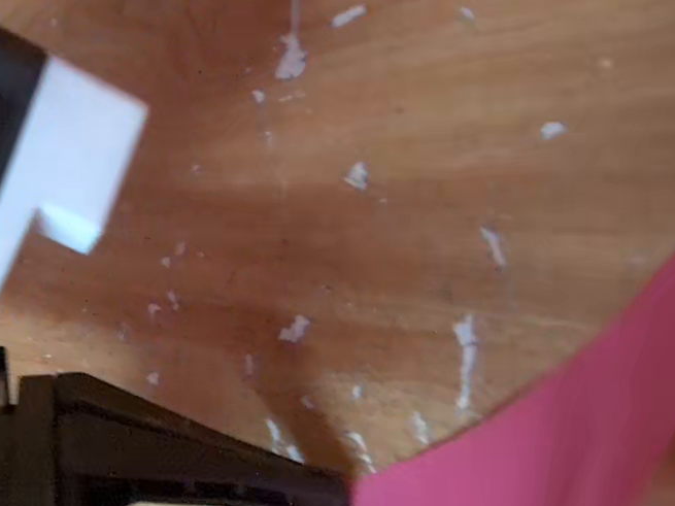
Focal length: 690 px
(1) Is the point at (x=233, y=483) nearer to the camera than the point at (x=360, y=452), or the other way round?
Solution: The point at (x=233, y=483)
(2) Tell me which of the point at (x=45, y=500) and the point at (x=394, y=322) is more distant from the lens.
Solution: The point at (x=394, y=322)
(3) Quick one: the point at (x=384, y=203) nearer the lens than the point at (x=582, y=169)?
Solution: No
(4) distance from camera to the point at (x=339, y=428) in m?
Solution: 0.192 metres
